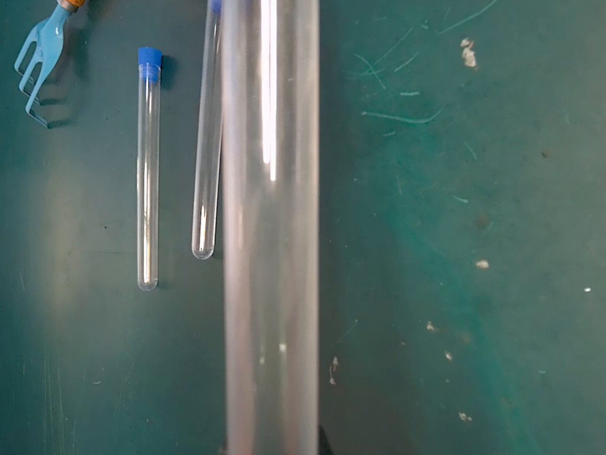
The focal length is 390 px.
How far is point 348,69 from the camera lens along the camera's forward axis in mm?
189

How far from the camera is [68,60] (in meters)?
0.35

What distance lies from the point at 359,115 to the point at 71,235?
0.28 meters

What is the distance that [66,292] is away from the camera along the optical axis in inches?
13.11

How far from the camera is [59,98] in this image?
35.6 cm

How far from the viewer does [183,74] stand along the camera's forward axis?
0.843 ft

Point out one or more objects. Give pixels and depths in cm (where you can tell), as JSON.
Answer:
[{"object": "blue stopper", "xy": [150, 63], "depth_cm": 26.2}, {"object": "clear test tube", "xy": [270, 200]}]

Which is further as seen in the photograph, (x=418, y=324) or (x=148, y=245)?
(x=148, y=245)

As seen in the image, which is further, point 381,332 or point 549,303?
point 381,332

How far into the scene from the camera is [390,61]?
17.8 centimetres

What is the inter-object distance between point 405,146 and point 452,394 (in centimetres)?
9.5

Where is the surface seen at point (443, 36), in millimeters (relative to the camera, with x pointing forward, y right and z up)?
(166, 57, 74)

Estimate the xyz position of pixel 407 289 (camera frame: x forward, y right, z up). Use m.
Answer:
(0.172, 0.043, -0.025)

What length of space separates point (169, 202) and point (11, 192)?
11.11 inches

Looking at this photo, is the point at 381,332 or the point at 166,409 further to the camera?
the point at 166,409

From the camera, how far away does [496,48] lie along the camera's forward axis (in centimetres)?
15.6

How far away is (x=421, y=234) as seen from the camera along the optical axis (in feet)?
0.55

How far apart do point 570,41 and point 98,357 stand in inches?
13.39
